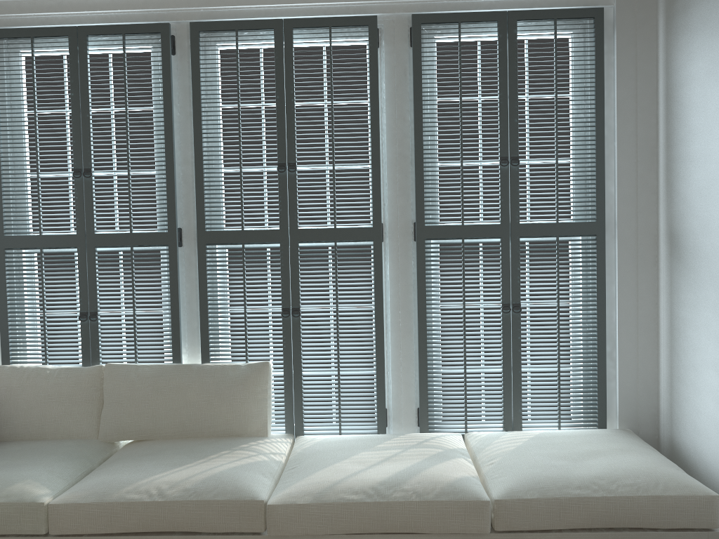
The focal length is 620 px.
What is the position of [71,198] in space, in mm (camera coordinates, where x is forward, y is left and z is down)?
(2913, 1348, -333)

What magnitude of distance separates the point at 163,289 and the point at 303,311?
2.31 ft

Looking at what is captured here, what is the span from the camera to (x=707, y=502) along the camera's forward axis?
2.13 metres

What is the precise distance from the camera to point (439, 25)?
114 inches

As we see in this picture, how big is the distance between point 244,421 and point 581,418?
1.54 m

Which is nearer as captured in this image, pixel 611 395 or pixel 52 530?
pixel 52 530

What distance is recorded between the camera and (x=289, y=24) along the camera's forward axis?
2848mm

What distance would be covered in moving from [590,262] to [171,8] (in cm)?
226

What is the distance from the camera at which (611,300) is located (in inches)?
115

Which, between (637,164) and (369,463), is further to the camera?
(637,164)

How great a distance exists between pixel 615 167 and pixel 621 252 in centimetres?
39

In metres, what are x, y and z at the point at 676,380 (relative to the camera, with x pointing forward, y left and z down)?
(2.69, -1.37, 0.48)

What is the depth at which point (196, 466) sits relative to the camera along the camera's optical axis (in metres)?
2.43

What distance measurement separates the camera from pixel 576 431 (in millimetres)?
2749

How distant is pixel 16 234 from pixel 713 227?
3.07 m

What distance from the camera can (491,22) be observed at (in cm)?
282

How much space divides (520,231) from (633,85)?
837mm

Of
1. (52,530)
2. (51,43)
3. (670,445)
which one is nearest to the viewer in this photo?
(52,530)

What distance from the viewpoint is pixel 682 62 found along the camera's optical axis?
2.58 metres

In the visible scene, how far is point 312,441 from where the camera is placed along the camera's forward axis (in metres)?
2.76

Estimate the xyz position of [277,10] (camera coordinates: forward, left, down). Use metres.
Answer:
(2.88, 0.38, -1.20)

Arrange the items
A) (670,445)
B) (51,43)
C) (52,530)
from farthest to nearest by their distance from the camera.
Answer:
(51,43) > (670,445) > (52,530)
